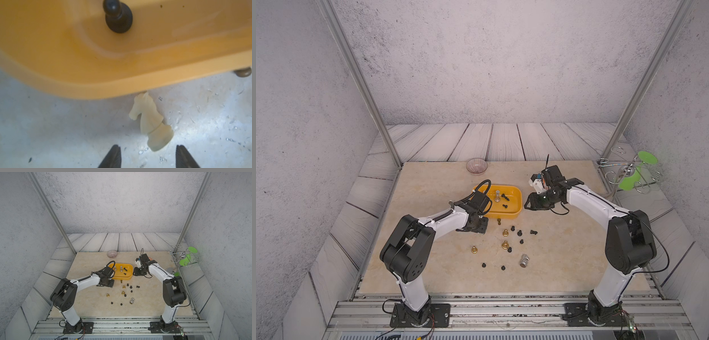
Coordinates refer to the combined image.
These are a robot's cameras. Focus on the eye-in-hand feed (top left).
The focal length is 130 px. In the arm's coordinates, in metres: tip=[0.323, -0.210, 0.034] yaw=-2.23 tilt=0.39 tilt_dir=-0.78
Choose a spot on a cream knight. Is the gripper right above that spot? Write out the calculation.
Cream knight: at (148, 114)
Going straight down, the gripper lands at: (143, 136)
Error right in the image ≈ 0.005 m
Error up in the image ≈ 0.019 m
Image right, in the arm's axes = (cos(yaw), sin(yaw)) = (cos(-2.23), sin(-2.23)) = (-0.612, -0.790)
Image up, in the arm's axes = (-sin(yaw), cos(yaw)) = (0.790, -0.612)
Move = error right · image right + error up · image up = 0.005 · (-0.612, -0.790) + 0.019 · (0.790, -0.612) = (0.012, -0.016) m
Goal = tip + move = (0.323, -0.210) + (0.012, -0.016) = (0.335, -0.226) m
Length of the move = √(0.012² + (-0.016)²) = 0.02000 m
Lined up (within 0.02 m)? 0.02000 ≥ 0.02, so no
